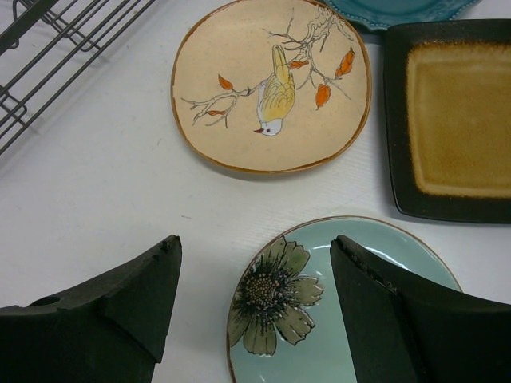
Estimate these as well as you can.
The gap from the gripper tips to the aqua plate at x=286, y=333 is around 16.0 cm.
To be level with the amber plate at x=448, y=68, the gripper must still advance 21.5 cm.
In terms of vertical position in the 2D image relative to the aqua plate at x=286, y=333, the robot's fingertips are further up.
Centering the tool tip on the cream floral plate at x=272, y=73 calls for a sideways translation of 1.8 cm right.
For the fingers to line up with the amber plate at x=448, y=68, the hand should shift 19.1 cm right.
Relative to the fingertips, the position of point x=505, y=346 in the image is lower.
